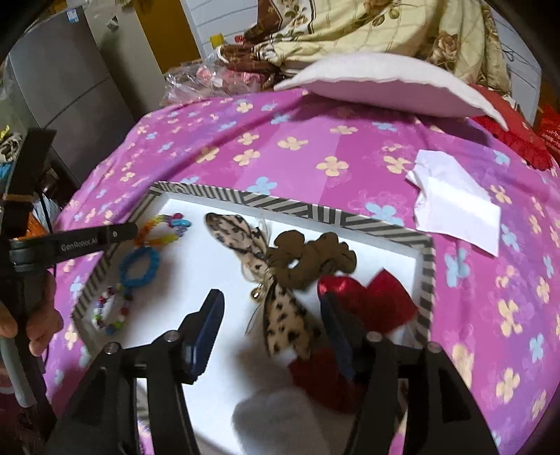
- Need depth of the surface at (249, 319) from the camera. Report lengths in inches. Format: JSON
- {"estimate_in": 6.7}
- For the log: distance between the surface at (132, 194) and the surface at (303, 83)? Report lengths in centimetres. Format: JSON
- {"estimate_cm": 33.5}
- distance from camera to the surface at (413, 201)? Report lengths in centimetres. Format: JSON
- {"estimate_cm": 20.3}
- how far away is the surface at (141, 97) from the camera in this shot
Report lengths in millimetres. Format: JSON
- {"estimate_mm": 1122}
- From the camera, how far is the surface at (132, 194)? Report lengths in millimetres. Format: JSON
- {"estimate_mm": 305}
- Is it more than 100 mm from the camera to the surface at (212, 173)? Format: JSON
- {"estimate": true}
